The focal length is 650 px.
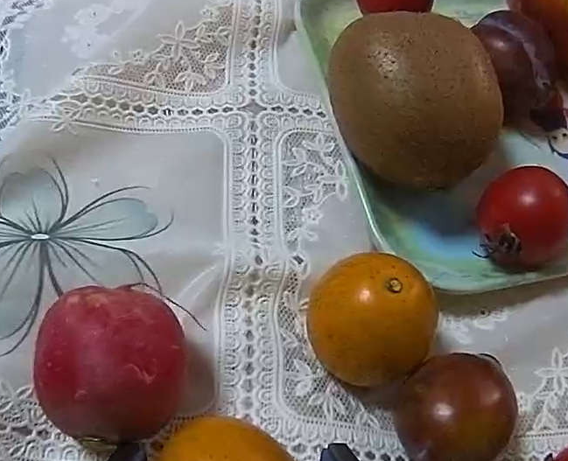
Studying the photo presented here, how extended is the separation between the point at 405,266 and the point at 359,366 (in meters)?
0.031

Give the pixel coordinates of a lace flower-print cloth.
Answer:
(54, 104)

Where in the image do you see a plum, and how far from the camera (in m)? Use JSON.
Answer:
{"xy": [516, 52], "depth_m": 0.232}

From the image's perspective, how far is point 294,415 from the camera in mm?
178

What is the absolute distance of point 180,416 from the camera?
0.173 meters

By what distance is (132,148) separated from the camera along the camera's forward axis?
22.6cm

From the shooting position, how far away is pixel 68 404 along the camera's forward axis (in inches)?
5.89

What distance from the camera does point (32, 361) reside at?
172 mm

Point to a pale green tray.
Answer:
(415, 243)

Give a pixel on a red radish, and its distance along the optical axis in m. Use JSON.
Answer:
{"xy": [108, 362], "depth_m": 0.151}

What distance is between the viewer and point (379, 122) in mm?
202

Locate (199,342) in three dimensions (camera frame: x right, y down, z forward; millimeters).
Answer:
(-24, 32, 185)

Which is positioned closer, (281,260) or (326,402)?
(326,402)

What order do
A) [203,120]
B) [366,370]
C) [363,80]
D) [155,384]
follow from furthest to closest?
1. [203,120]
2. [363,80]
3. [366,370]
4. [155,384]

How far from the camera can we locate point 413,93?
19.9 cm

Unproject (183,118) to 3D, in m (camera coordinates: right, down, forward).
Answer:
(-0.036, -0.041, 0.234)

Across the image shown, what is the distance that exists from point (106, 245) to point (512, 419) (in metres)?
0.131

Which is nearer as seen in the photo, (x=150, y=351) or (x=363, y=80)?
(x=150, y=351)

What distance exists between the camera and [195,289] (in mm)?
194

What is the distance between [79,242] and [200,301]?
0.042 m

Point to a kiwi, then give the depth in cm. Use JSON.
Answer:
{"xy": [415, 97], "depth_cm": 19.9}

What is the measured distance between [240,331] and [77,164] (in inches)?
3.30
